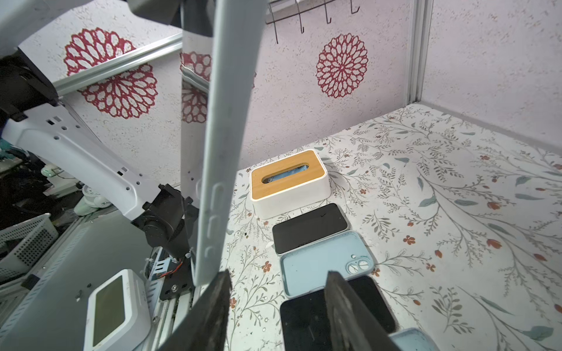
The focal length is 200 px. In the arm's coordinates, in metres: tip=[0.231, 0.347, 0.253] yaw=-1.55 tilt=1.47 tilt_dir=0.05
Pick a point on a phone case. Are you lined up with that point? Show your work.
Phone case: pixel (340, 254)
Where the gripper would land if it went straight down: (280, 283)
Error right in the image ≈ 0.043 m
Error up in the image ≈ 0.164 m
Image right, in the arm's axes = (cos(yaw), sin(yaw)) = (cos(-1.55), sin(-1.55)) = (0.021, -1.000)
Image up, in the arm's axes = (-sin(yaw), cos(yaw)) = (1.000, 0.021)
Move = error right · image right + error up · image up = 0.043 · (0.021, -1.000) + 0.164 · (1.000, 0.021) = (0.165, -0.040) m
Goal = tip + move = (0.231, 0.347) + (0.165, -0.040) = (0.396, 0.307) m
Distance to move = √(0.165² + (-0.040)²) = 0.170 m
Lined up (within 0.02 m)? 0.170 ≥ 0.02, so no
